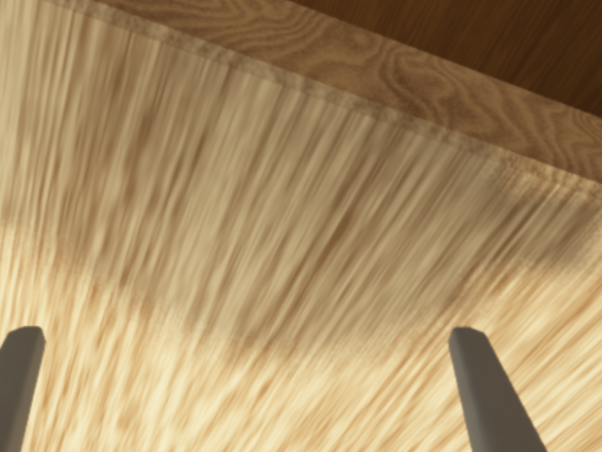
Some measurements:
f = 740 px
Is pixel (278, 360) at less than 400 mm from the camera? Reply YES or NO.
YES
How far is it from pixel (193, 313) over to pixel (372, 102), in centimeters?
6.6
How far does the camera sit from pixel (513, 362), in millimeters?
167
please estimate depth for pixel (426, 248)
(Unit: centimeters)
14.7
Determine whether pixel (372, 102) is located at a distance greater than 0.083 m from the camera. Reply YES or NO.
YES
